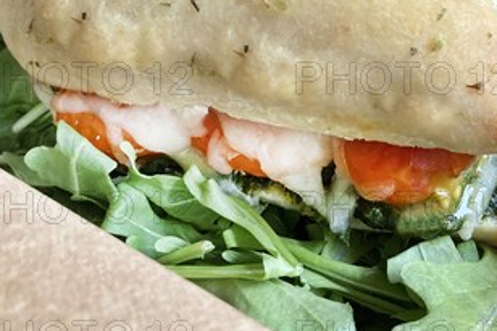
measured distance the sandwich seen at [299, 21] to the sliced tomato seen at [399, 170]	0.045 metres
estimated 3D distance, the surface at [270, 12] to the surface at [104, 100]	0.056 metres
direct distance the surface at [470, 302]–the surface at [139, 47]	0.100 metres
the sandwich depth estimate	0.333 metres
